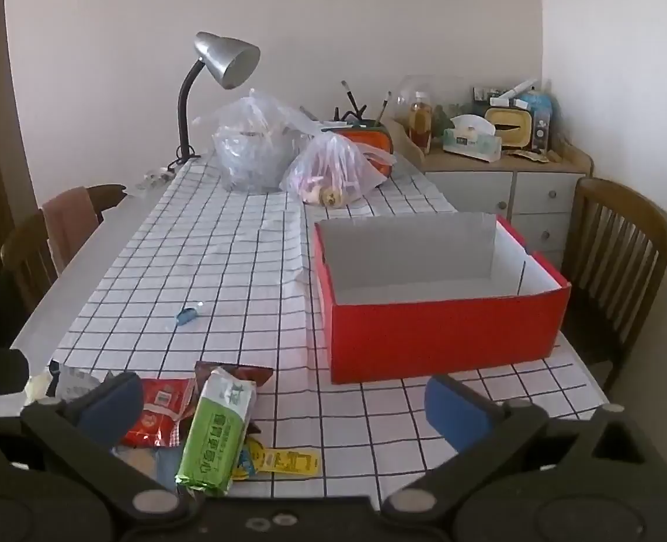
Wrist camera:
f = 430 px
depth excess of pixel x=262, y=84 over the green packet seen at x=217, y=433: 90.6 centimetres
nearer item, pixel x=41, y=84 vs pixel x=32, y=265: pixel x=32, y=265
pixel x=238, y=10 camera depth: 113.3 centimetres
